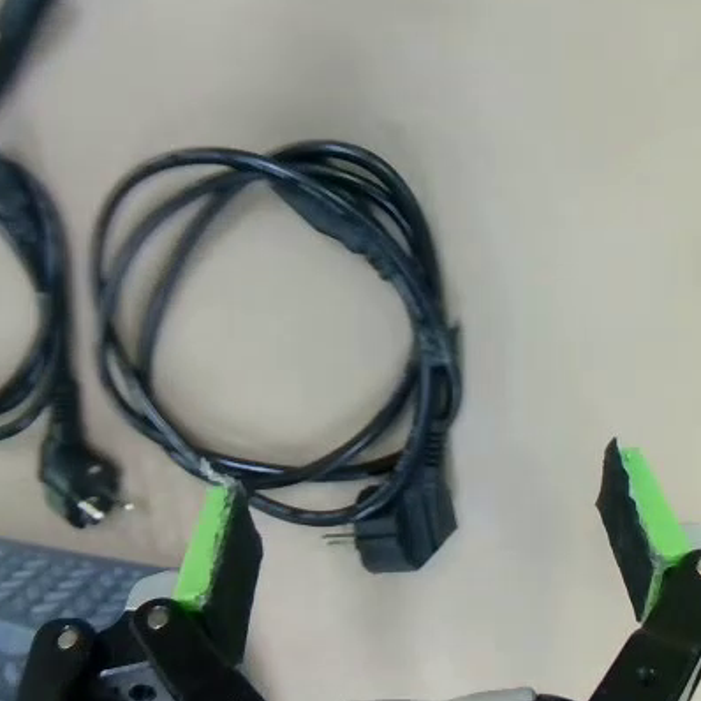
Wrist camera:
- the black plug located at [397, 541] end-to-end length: 1.8 inches
